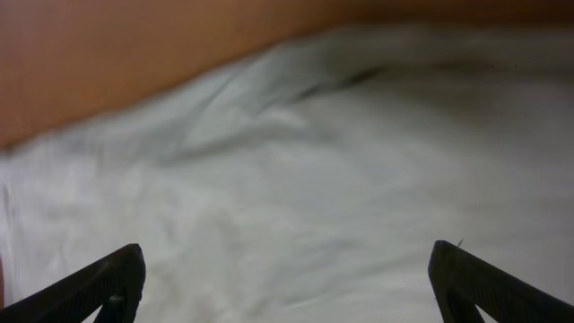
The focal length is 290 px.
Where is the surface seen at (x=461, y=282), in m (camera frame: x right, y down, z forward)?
(0.046, 0.032, 0.075)

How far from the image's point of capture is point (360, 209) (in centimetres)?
21.1

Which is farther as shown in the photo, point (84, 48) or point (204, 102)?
point (84, 48)

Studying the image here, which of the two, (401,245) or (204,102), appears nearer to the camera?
(401,245)

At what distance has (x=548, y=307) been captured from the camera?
0.059m

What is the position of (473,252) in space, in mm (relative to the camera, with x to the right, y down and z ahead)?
(125, 61, 191)

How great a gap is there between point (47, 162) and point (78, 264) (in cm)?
10.9

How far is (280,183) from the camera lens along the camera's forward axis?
227mm

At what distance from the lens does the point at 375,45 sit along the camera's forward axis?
0.666 feet

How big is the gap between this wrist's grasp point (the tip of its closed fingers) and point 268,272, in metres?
0.149

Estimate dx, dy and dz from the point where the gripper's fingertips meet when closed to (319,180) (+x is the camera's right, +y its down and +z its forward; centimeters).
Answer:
(2.7, -2.0, 12.3)

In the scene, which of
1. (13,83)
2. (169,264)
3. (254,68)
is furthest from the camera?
(13,83)

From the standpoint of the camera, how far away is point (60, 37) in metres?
0.284

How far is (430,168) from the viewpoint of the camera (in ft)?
0.645

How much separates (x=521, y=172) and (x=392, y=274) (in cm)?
10.6

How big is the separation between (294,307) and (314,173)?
0.351 ft

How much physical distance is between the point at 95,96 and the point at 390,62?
264 mm

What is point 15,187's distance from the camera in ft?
1.020

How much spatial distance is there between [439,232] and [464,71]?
108mm

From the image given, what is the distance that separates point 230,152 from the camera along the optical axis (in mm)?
238

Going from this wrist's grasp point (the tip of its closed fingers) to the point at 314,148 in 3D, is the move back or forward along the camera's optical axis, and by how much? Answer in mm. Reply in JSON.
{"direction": "forward", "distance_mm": 123}

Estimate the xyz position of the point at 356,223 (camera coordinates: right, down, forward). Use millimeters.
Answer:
(53, 46, 212)

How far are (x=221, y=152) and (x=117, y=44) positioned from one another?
14.5 centimetres

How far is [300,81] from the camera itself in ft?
0.717

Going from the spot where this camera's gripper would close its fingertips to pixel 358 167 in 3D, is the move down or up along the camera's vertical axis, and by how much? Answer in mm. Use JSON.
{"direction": "up", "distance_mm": 30}

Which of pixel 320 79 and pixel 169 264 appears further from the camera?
pixel 169 264

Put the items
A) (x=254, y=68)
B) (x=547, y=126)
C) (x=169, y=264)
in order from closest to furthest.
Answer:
(x=547, y=126) → (x=254, y=68) → (x=169, y=264)
